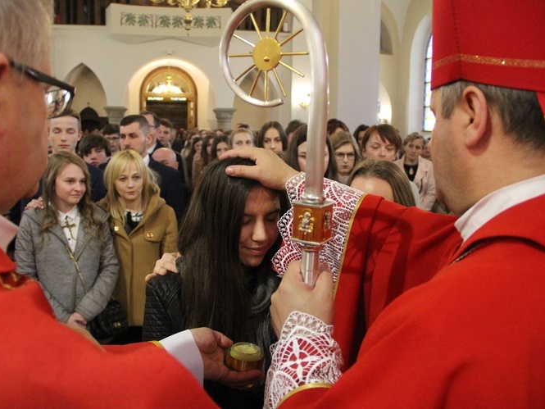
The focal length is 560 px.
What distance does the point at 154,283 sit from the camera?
203 cm

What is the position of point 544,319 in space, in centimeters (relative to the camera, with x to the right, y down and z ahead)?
(45, 19, 93)

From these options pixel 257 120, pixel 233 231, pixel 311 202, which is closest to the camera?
pixel 311 202

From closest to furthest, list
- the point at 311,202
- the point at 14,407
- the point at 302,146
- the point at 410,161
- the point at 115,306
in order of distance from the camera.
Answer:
the point at 14,407
the point at 311,202
the point at 115,306
the point at 302,146
the point at 410,161

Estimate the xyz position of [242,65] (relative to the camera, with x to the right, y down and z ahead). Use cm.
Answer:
(-79, -373, 1500)

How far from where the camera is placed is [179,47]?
658 inches

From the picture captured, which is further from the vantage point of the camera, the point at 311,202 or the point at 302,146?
the point at 302,146

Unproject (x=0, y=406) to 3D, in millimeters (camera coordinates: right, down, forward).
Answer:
(-381, 284, 780)

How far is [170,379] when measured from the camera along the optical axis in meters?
0.91

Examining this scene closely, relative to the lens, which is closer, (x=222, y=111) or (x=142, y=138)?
(x=142, y=138)

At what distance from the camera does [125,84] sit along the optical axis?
16321mm

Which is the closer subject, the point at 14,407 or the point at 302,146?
the point at 14,407

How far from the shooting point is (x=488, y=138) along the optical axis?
3.57ft

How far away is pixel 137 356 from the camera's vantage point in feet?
3.03

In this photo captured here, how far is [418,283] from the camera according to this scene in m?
1.63

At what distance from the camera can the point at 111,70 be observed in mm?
16205

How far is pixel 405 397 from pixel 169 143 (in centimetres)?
704

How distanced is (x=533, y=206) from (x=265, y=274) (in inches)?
47.7

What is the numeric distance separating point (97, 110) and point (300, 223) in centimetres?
1909

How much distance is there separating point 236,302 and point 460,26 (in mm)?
1192

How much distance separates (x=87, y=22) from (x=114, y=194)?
15108 millimetres

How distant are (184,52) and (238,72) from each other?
221cm

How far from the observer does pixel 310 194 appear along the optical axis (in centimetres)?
120
